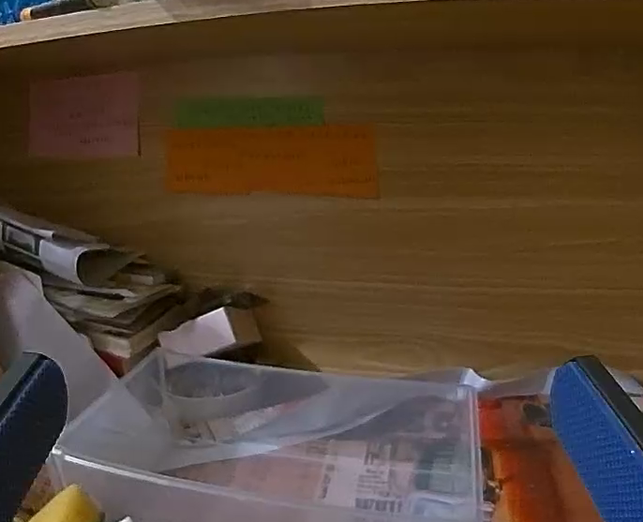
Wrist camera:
Prompt: Farther one, point (20, 476) or point (520, 329)?
Response: point (520, 329)

Prompt: the depth at point (4, 51) (cm)? Roughly is fine.
Response: 35 centimetres

Prompt: Would you say point (543, 335) sits under 21 centimetres away from the camera?
Response: no

Prompt: What's the distance to point (441, 156) from the camera position (cm)? Roughly is fine.
Response: 48 centimetres

Prompt: Please report the distance between the lens and point (476, 499). Use cm. Roughly is fine.
Response: 29 centimetres

Prompt: Could you check if point (160, 297) is closer to the camera than 100 centimetres?
Response: yes

